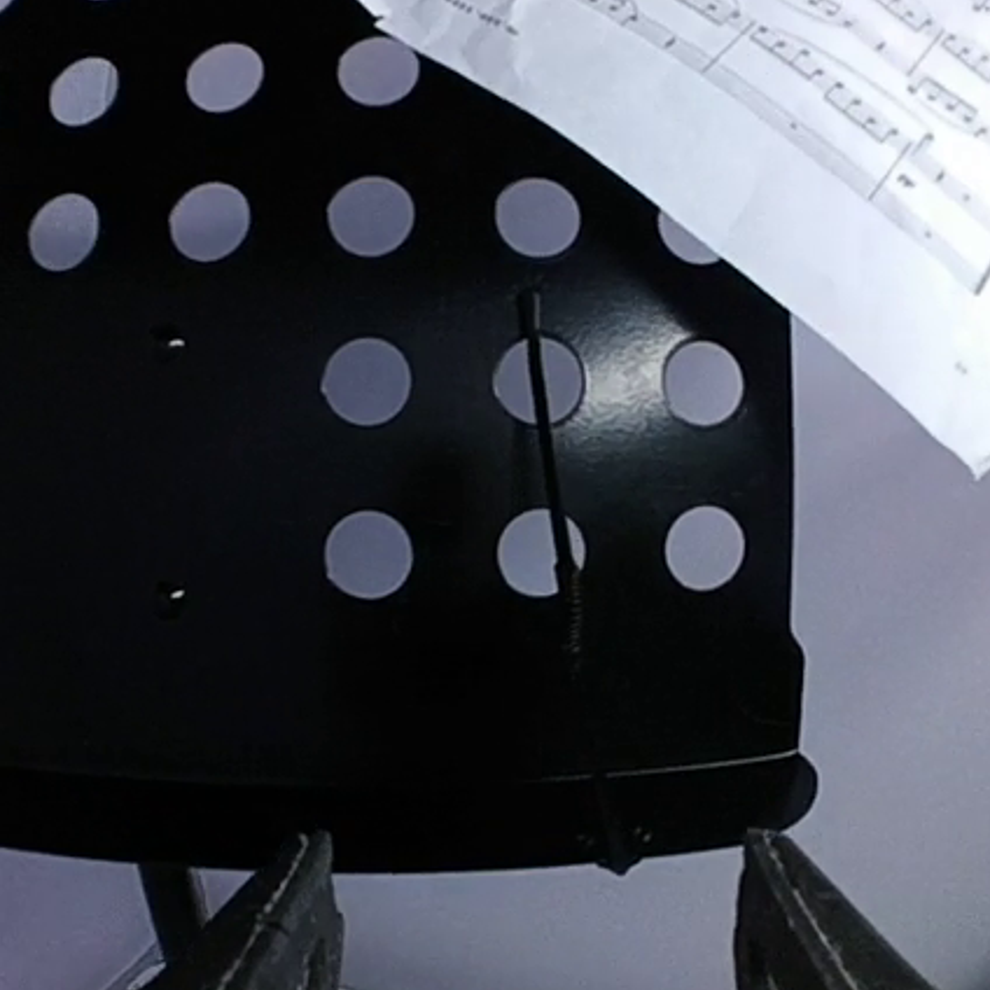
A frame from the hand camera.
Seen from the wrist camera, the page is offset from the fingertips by 94 mm to the right.
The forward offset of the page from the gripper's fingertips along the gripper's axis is 134 mm.
